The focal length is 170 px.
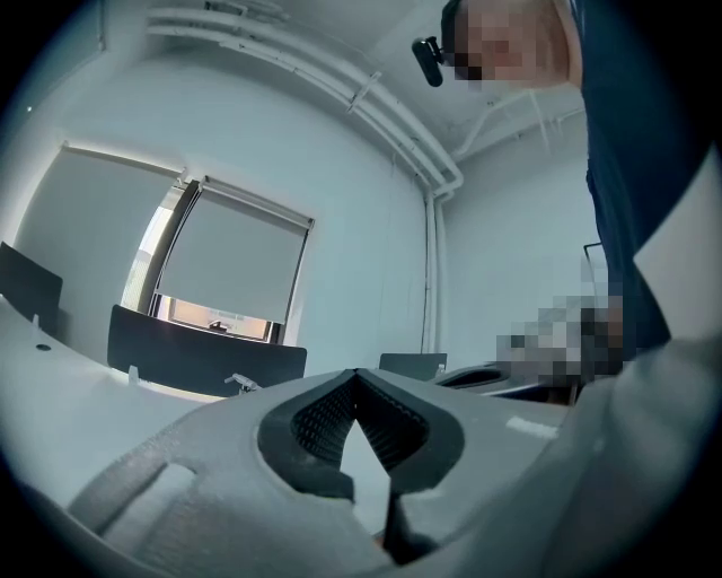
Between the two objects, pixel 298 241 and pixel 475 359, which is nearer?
pixel 298 241

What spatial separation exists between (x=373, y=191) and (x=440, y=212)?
101.4cm

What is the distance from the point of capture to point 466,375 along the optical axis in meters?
0.146

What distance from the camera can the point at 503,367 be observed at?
13.0 cm

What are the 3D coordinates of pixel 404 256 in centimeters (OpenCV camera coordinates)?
(37.9, -26.1, 140.7)

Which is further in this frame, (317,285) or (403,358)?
(403,358)

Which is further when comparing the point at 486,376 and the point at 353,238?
the point at 353,238

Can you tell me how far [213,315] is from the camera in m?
0.925

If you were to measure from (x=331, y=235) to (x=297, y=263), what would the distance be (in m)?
0.276

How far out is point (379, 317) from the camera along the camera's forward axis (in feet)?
3.711

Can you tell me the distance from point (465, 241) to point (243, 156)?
2033 mm

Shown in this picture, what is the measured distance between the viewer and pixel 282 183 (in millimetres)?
877

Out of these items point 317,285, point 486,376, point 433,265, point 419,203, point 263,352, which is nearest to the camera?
point 486,376

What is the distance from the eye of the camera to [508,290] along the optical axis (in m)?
1.189

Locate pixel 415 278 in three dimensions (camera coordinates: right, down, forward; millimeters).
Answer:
(493, -82, 1459)

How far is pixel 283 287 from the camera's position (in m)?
0.957

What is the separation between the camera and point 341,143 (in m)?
1.203

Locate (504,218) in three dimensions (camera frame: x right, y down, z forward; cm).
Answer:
(143.6, -68.5, 131.9)

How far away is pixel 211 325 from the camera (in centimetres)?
90.8

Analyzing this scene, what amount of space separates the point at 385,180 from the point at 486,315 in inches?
60.74

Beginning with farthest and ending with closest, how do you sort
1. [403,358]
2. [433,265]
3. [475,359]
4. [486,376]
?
1. [433,265]
2. [475,359]
3. [403,358]
4. [486,376]

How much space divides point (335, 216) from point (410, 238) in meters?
0.773

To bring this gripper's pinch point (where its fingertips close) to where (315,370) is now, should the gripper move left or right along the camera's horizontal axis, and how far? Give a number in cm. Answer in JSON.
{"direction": "left", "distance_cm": 23.6}

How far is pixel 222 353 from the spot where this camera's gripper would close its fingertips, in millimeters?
681

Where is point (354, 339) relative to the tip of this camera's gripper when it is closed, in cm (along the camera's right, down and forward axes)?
(-3.8, 25.4, 87.6)

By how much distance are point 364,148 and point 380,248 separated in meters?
1.060

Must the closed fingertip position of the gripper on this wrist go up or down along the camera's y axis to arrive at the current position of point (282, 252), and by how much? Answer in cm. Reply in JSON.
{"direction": "up", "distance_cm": 26.9}
